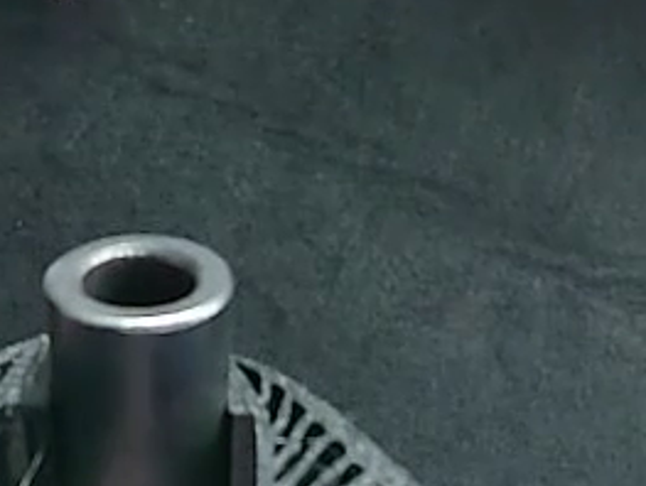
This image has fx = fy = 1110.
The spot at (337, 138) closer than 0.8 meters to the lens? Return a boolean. true
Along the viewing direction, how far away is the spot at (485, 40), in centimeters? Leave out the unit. 37.1
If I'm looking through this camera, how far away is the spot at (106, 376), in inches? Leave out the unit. 4.5
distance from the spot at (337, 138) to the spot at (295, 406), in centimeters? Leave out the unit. 22.3
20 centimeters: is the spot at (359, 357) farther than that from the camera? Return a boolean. true
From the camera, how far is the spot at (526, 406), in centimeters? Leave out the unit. 33.1
